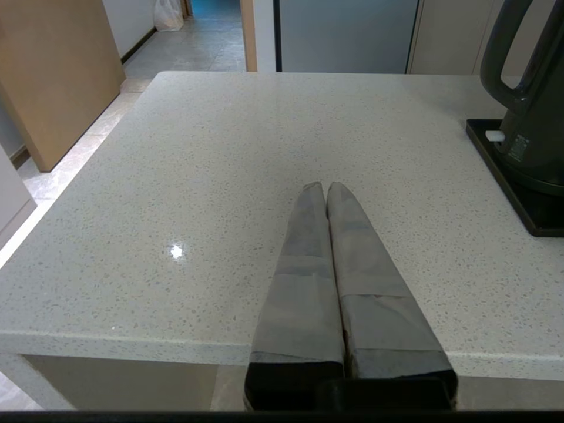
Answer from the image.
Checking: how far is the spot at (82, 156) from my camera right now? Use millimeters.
2323

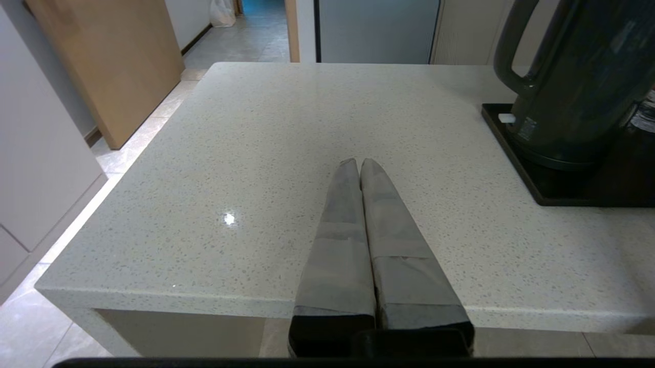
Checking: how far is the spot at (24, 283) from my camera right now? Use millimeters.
1441

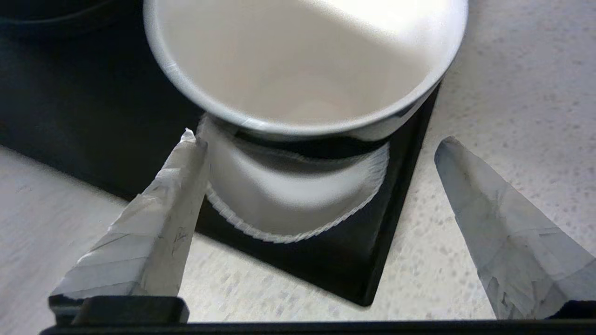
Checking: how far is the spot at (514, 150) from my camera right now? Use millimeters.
165

